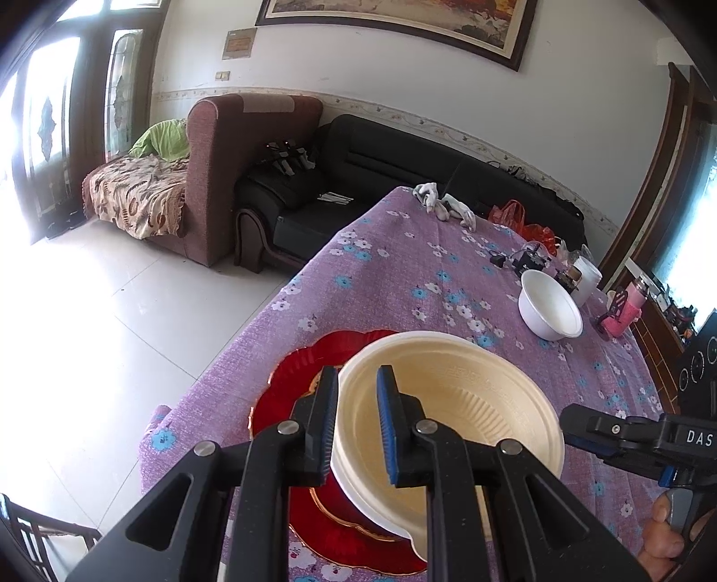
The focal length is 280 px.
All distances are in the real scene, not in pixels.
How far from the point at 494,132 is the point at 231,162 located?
1.545 m

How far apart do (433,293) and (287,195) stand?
3.406ft

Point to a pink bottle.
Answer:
[625,310]

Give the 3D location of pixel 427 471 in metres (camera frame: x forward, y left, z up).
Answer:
(0.064, -0.019, -0.047)

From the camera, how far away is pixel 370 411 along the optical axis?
14.9 cm

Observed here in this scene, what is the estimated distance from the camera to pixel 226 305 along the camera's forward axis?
1.240 meters

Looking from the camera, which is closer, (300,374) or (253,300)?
(300,374)

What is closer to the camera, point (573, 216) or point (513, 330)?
point (513, 330)

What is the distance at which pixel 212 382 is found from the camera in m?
0.210

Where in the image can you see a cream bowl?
(453,416)

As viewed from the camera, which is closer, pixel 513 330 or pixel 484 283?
pixel 513 330

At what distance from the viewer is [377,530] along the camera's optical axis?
135mm

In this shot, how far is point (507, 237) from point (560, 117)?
1397 millimetres

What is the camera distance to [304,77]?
145.2cm

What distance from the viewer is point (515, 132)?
1.303 m

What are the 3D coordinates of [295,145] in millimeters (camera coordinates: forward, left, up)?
(1326, 347, 868)

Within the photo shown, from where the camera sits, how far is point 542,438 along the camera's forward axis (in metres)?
0.128

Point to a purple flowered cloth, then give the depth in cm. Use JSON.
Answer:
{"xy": [403, 268], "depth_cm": 42.3}

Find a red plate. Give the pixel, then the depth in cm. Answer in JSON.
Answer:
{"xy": [295, 384], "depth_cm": 20.1}

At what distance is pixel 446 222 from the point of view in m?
0.650

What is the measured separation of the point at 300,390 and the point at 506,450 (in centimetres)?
16.5
